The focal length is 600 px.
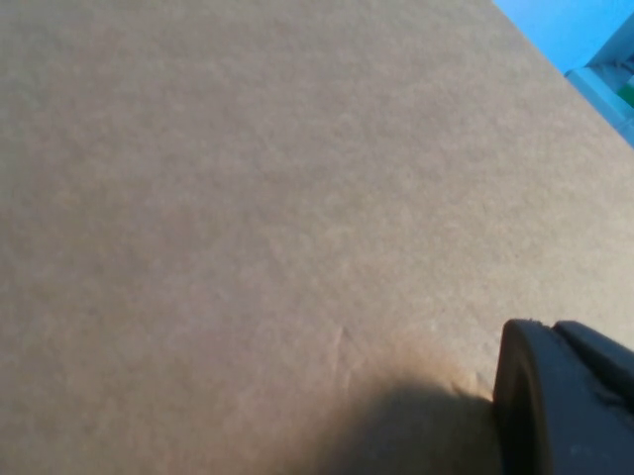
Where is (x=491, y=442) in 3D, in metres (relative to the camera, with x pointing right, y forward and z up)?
(0.032, 0.113, -0.037)

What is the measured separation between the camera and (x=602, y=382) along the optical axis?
0.299 ft

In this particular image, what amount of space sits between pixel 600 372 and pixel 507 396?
1.7cm

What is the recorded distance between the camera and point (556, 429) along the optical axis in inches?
3.02

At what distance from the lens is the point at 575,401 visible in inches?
3.34

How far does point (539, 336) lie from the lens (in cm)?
10.9

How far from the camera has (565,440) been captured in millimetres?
74

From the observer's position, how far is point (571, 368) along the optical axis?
94 mm

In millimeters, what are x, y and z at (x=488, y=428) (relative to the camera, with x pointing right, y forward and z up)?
(32, 115, -35)

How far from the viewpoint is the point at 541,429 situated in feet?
0.256

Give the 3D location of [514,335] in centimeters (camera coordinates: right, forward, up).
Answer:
(3.5, 10.8, -1.7)

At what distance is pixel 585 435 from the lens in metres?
0.076

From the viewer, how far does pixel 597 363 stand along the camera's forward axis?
9.6cm
